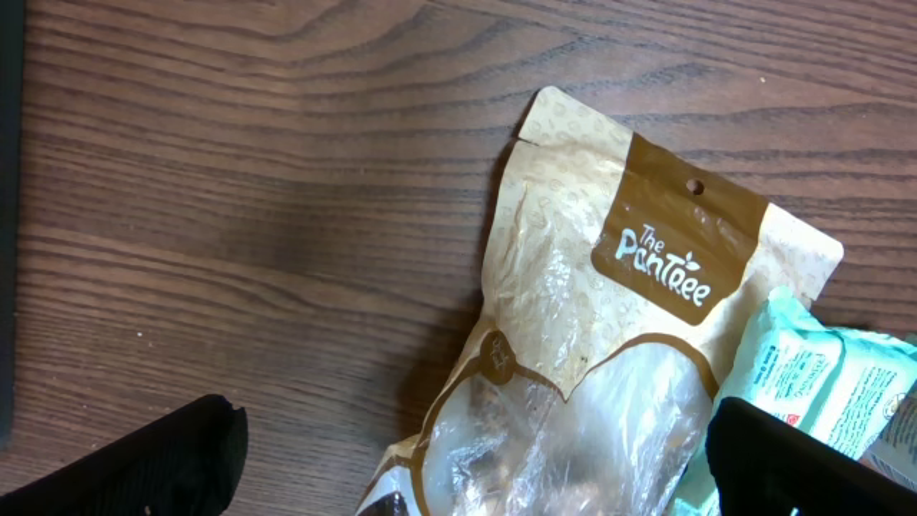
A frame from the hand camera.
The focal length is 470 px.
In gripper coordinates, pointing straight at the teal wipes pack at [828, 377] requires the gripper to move down.
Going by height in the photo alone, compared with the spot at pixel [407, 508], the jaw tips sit higher.
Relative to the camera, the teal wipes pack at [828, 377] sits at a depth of 18.2 centimeters.
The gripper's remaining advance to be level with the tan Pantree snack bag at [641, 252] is 9.4 centimeters.
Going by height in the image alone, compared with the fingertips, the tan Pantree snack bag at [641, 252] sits higher.
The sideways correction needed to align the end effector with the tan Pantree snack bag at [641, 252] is 7.1 centimeters right.
